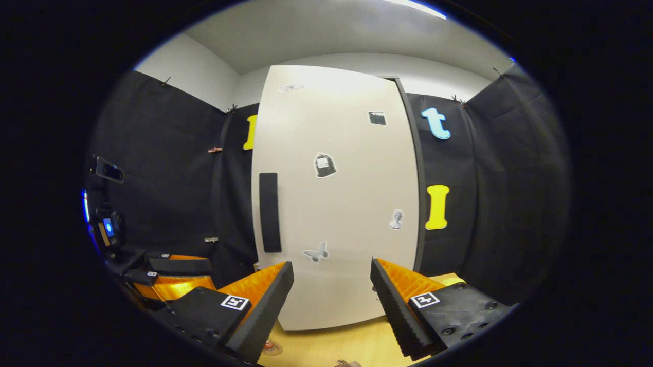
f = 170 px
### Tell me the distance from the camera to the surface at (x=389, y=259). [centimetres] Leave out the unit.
33.9

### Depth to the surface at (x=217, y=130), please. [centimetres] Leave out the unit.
104.1

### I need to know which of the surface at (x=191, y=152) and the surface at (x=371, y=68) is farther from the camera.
surface at (x=371, y=68)

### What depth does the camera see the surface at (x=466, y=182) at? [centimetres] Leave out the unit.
78.5

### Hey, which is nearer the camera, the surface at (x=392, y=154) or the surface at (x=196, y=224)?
surface at (x=392, y=154)

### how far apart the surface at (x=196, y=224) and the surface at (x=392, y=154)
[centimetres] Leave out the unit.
116.9

